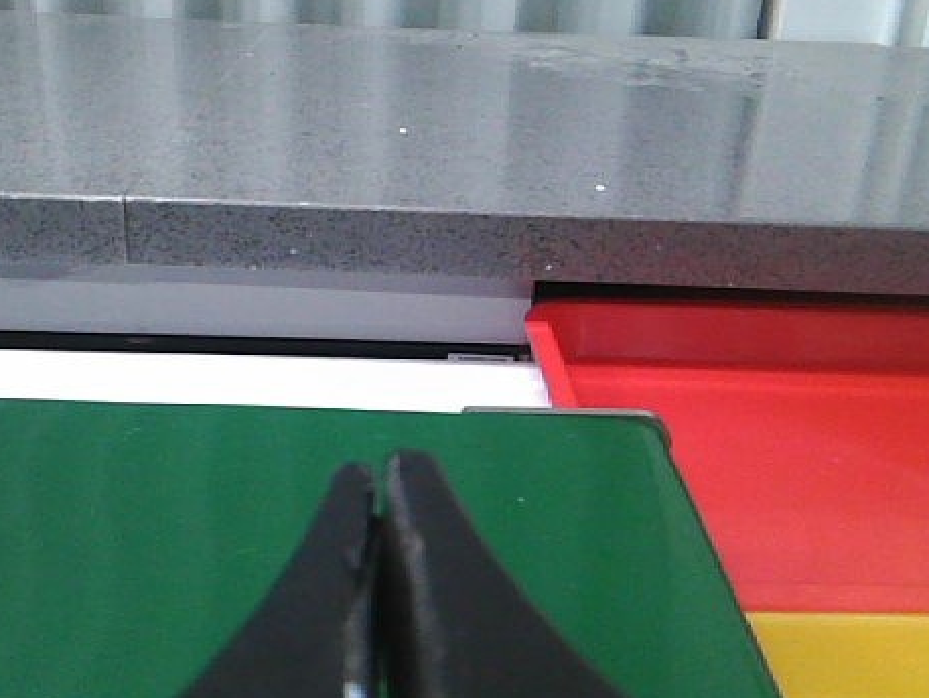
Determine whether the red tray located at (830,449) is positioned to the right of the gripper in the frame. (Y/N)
Y

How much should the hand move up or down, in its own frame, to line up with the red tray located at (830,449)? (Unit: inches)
Down: 7.3 inches

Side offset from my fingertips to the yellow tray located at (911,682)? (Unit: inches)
Right: 7.0 inches

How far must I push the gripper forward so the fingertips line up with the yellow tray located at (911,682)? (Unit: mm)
173 millimetres

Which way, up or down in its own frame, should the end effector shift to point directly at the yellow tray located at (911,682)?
Down

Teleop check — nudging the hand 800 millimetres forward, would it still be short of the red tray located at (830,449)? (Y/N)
N

